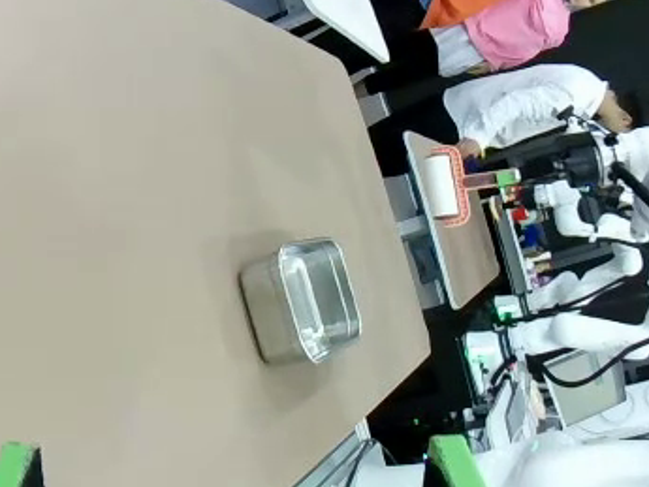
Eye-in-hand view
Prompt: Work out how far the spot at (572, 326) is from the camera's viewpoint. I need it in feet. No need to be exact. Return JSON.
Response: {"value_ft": 7}

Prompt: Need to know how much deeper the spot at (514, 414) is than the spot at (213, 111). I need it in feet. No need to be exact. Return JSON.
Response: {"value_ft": 6}

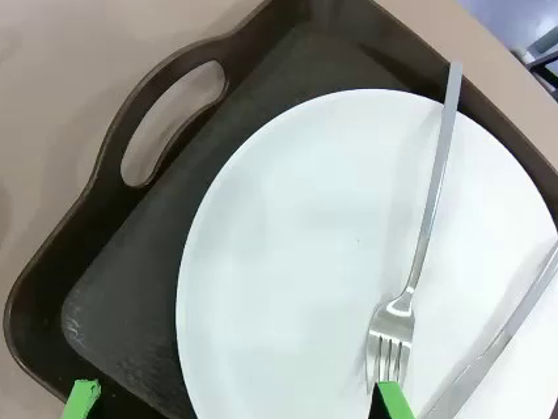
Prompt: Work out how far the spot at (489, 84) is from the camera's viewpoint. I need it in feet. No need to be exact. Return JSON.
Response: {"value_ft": 1}

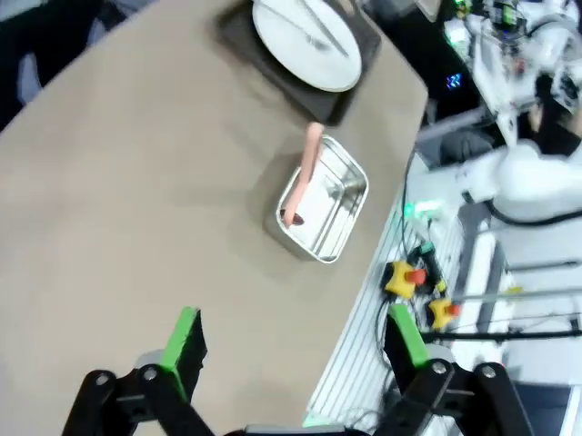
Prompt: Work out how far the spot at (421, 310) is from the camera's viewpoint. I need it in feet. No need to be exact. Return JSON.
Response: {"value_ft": 3}

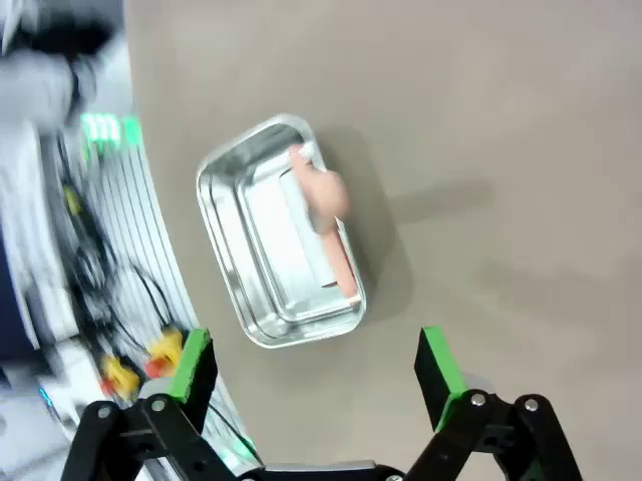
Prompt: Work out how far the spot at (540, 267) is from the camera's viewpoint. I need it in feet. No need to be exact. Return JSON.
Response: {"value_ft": 1}

